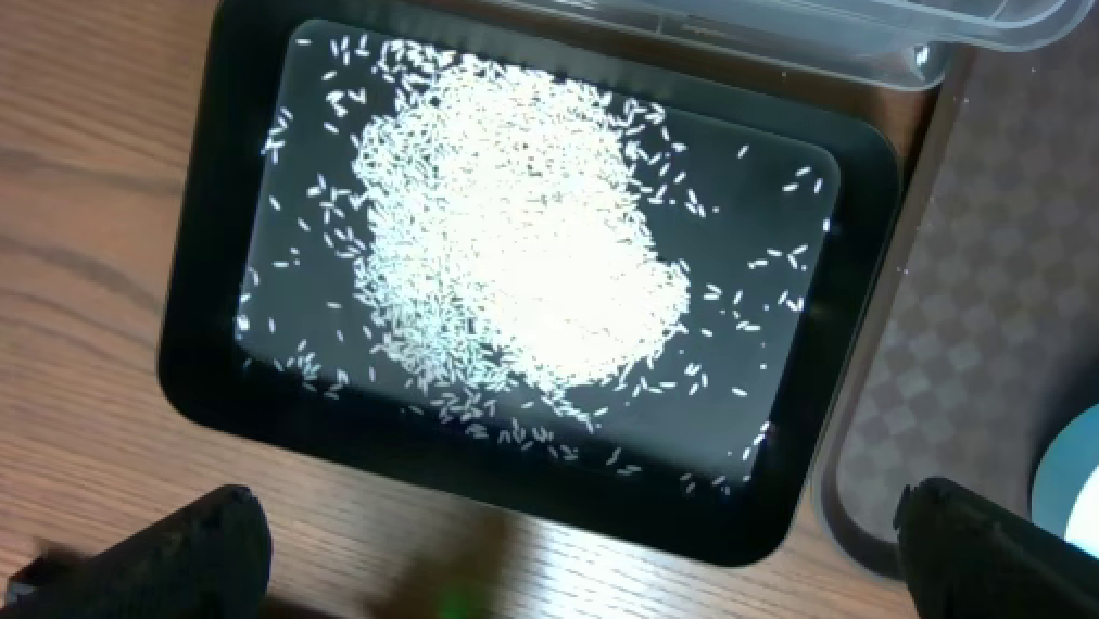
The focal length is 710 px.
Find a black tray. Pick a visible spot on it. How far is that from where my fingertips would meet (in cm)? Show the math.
Where the fingertips would meet: pixel (569, 519), depth ≈ 9.5 cm
Black tray: pixel (717, 526), depth ≈ 31.3 cm
Ahead = object depth − fingertip depth = 31.3 − 9.5 = 21.8 cm
Right of the fingertips ≈ 6.4 cm
Down from the fingertips ≈ 8.0 cm
Straight-line distance = √(ahead² + right² + down²) = √(21.8² + 6.4² + 8.0²) = 24.1 cm
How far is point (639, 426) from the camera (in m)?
0.321
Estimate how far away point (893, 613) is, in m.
0.329
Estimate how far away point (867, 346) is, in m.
0.309
